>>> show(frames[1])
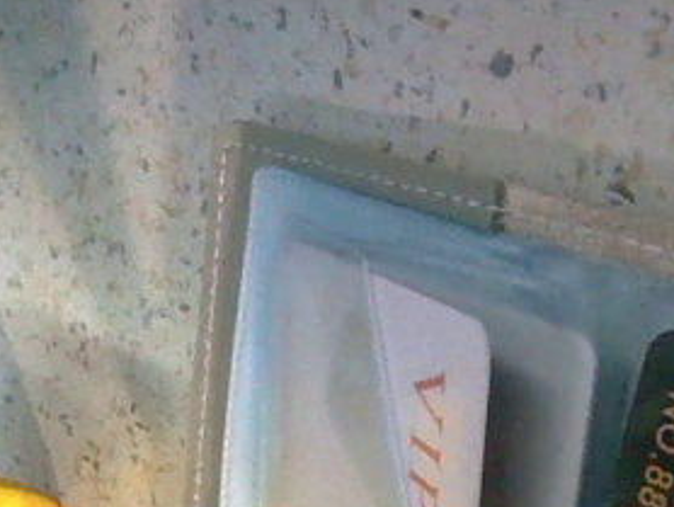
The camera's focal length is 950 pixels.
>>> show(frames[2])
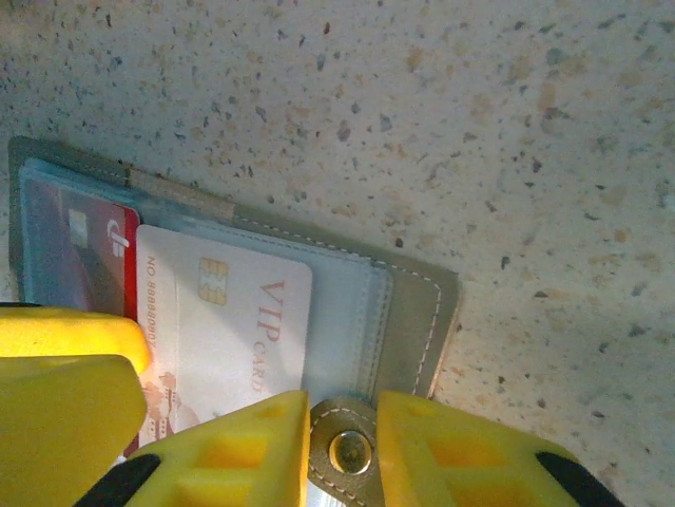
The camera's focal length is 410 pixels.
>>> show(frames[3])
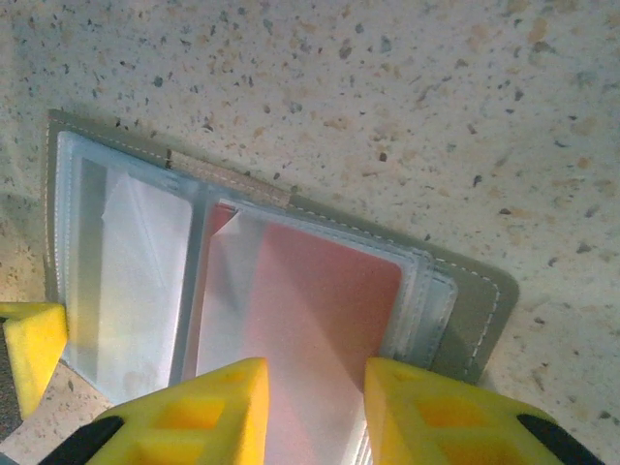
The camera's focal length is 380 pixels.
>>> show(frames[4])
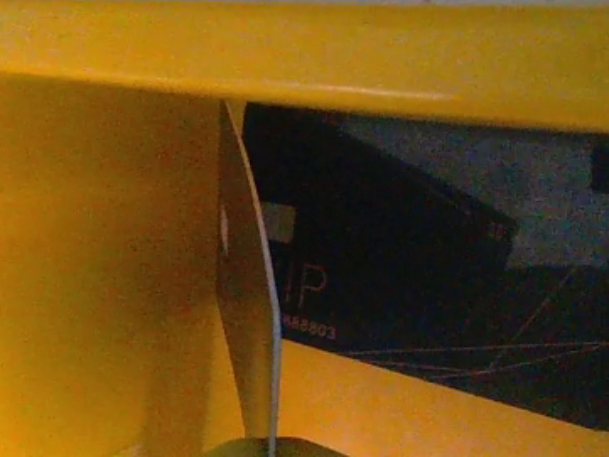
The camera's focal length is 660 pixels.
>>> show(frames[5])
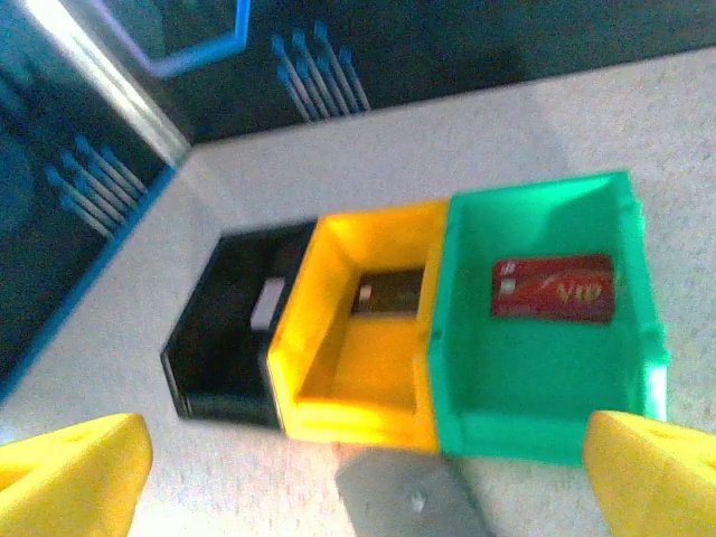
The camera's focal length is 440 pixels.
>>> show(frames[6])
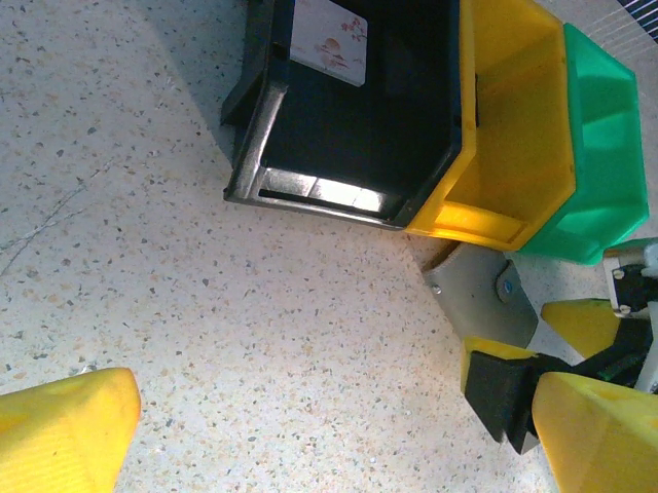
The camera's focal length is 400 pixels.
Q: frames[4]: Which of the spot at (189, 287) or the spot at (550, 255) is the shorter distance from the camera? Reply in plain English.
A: The spot at (550, 255), by the look of it.
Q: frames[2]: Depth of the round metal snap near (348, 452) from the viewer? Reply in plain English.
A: Roughly 9.5 centimeters.
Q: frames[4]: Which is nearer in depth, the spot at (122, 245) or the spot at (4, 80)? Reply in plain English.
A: The spot at (4, 80) is in front.
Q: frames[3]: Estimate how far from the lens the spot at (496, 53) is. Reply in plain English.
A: About 7.8 centimeters from the camera.
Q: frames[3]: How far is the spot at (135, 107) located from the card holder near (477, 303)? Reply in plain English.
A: Approximately 11.9 centimeters.
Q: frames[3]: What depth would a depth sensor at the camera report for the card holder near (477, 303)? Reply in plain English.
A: Roughly 8.6 centimeters from the viewpoint.
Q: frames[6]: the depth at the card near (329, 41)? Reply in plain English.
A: I'd estimate 27.8 centimeters.
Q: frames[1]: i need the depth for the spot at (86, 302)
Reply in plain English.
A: The camera is 20.0 centimeters from the spot at (86, 302).
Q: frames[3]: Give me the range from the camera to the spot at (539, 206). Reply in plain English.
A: Maybe 7.9 centimeters.
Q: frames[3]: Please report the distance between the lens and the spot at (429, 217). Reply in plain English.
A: Estimated at 8.9 centimeters.
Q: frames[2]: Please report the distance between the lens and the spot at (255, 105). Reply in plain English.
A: I'd say 10.2 centimeters.
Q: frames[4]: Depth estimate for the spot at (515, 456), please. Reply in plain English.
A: I'd estimate 13.5 centimeters.
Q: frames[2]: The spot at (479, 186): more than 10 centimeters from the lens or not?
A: No
